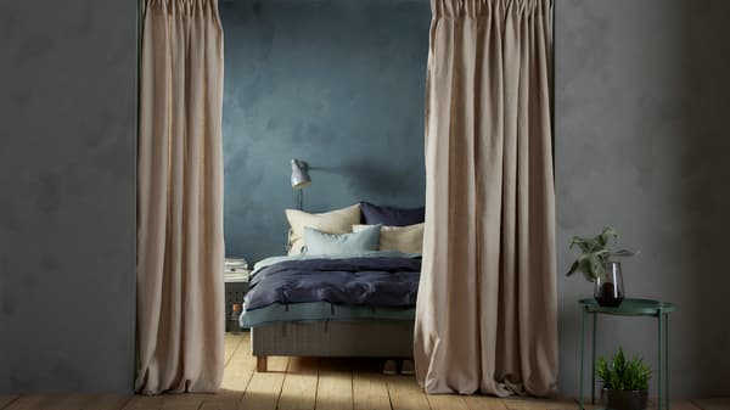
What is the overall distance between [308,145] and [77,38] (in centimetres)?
327

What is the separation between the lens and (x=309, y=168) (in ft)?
25.1

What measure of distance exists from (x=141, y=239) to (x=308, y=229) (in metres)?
2.57

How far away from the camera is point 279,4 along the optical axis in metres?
7.59

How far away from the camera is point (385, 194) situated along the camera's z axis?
7699 millimetres

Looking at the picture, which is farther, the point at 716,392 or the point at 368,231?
the point at 368,231

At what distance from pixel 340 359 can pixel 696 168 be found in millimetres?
2546

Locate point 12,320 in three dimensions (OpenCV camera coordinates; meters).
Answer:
(-1.83, 0.60, 4.50)

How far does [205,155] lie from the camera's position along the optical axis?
466 cm

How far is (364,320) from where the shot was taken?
522cm

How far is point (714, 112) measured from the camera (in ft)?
15.1

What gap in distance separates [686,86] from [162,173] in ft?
9.27

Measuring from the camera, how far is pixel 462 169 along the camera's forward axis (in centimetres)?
463

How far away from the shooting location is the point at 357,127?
7699mm

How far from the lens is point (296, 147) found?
764 cm

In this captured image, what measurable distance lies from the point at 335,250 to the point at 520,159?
2505 millimetres

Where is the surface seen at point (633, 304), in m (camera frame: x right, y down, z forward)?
(1.29, 0.48, 4.17)

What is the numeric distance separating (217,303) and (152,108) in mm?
1086

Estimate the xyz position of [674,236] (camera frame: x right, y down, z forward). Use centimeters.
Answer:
(165, 17, 461)

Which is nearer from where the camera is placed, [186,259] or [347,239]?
[186,259]

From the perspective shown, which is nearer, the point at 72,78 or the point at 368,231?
the point at 72,78
